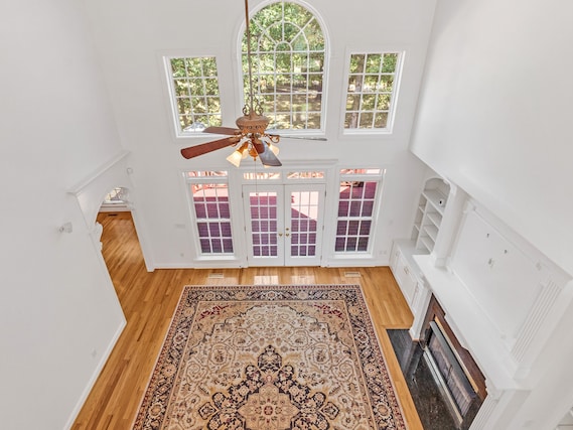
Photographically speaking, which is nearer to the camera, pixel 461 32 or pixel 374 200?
pixel 461 32

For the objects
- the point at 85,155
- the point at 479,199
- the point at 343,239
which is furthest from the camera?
the point at 343,239

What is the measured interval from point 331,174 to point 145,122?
3605mm

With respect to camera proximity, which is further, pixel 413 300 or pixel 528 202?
pixel 413 300

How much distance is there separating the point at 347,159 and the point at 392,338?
333 cm

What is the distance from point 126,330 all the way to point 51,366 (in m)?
1.78

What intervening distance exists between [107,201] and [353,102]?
804cm

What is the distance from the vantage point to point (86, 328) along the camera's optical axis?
4.40m

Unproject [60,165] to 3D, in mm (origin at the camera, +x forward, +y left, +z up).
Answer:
(3923, 2987, 653)

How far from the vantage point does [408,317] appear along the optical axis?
5797 mm

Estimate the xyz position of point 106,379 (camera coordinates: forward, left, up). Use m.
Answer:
(4.62, 2.80, -2.54)

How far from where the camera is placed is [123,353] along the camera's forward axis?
502cm

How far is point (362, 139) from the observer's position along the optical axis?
227 inches

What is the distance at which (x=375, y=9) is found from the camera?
189 inches

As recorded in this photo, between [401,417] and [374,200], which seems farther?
[374,200]

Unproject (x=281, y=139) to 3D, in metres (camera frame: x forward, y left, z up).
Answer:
(5.59, 0.10, 1.38)

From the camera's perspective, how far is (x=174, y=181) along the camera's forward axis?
5.98 metres

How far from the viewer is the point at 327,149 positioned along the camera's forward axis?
5.84 m

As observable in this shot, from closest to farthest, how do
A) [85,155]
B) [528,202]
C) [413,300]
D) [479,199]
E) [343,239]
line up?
[528,202]
[479,199]
[85,155]
[413,300]
[343,239]

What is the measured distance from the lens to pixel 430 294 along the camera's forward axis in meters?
4.94

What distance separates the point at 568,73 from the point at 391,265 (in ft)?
16.1

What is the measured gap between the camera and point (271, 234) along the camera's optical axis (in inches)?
267

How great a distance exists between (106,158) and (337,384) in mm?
5201
